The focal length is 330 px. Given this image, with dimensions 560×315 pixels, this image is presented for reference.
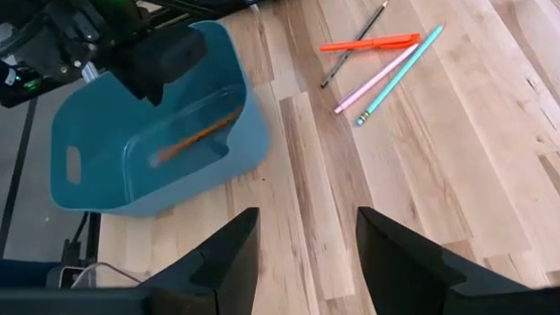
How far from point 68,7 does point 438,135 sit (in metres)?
0.397

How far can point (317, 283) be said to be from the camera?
14.60 inches

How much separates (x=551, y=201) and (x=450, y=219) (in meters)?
0.097

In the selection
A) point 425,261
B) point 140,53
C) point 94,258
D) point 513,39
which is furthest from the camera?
point 94,258

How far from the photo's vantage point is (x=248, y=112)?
1.193 feet

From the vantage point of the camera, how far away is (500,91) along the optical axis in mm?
391

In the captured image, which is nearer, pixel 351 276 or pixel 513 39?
pixel 351 276

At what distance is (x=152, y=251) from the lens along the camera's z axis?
1.500ft

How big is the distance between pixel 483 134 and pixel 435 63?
0.380 ft

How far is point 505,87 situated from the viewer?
0.391 m

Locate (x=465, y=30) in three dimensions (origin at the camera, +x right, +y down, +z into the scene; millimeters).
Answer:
(248, -170, 437)

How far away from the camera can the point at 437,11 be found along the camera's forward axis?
1.523 feet

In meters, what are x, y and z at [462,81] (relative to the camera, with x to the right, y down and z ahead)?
(0.230, -0.096, 0.411)

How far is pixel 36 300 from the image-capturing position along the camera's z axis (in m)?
0.034

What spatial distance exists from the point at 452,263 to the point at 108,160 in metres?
0.536

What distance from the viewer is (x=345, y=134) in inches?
17.06

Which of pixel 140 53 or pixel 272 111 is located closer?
pixel 140 53

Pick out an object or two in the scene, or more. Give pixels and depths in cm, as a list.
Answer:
- bin (245,139): 37.9 cm
- teal pencil (403,71): 44.0 cm
- dark thin pencil (370,22): 49.0 cm
- pink pencil (375,81): 44.8 cm
